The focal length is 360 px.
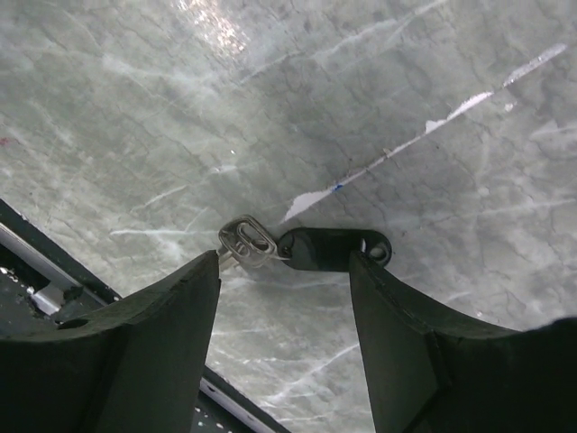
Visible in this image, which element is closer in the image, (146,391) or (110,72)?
(146,391)

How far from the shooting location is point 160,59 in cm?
12.1

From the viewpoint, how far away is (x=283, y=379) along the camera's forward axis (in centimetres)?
20.7

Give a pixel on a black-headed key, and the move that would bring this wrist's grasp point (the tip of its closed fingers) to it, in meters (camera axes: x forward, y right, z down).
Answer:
(333, 250), offset (0.003, 0.022, -0.003)

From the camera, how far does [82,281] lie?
0.640ft

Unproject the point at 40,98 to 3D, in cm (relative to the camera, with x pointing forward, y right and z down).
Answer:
(13.4, -9.7, -4.4)

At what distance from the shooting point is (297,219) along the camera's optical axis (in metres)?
0.148

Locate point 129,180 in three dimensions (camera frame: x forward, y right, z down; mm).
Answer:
(148, -70, -14)

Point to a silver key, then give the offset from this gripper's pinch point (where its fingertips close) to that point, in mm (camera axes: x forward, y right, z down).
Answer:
(247,242), offset (6, -16, -6)

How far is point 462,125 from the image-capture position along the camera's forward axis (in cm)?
12.1

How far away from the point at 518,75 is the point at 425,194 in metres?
0.049

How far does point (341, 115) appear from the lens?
0.407 ft

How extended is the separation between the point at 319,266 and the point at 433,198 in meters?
0.056

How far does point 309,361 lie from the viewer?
0.196m

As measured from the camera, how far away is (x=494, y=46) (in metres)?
0.108

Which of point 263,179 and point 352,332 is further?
point 352,332

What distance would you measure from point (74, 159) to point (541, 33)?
17.3cm

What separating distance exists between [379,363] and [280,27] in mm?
104

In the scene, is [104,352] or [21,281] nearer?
[104,352]
